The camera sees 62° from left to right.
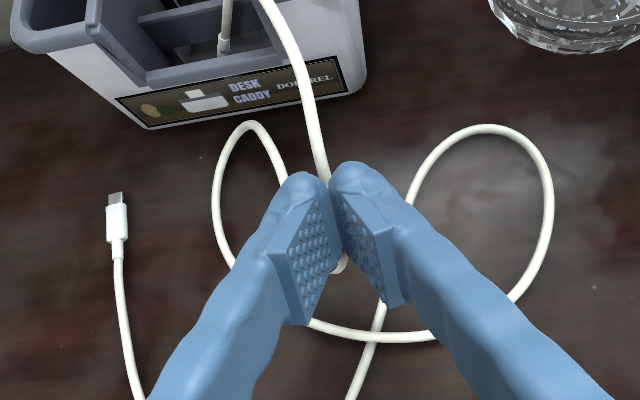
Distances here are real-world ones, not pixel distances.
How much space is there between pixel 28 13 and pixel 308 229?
0.160m

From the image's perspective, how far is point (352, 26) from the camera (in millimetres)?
224

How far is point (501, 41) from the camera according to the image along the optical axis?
26.2cm

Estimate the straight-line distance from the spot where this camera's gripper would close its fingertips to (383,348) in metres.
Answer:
0.079

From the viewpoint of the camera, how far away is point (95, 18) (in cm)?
20.6

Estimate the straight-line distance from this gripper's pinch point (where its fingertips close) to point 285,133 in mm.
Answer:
104

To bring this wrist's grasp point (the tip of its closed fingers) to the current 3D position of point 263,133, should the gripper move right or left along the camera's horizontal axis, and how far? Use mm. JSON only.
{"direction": "left", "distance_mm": 29}

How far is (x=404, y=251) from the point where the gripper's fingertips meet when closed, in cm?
5.0

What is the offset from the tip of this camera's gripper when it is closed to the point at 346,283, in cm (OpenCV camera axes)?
(0.7, 3.4, 6.1)

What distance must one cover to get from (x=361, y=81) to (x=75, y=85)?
172mm

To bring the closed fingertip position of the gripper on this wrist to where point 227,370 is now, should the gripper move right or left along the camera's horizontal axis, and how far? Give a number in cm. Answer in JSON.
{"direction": "left", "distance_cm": 2.4}

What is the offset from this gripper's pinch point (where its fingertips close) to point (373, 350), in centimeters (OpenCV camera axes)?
(1.7, 5.9, 4.5)

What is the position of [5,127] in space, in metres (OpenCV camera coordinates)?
(-0.185, -0.043, 0.315)

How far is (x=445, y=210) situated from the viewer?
239mm

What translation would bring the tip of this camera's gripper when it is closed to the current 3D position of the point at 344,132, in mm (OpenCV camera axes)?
(7, -36, 87)

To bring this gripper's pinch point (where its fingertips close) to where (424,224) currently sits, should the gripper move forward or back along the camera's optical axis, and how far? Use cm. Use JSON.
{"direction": "back", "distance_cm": 4.1}

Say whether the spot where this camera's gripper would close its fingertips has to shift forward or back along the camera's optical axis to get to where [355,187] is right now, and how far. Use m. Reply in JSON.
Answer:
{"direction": "back", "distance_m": 0.022}

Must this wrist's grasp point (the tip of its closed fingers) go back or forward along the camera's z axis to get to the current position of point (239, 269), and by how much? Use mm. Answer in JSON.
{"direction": "back", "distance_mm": 39}

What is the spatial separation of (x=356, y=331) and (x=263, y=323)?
0.098 meters

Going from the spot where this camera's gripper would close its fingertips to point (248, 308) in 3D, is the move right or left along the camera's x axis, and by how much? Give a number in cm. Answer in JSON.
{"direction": "left", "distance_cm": 2.2}
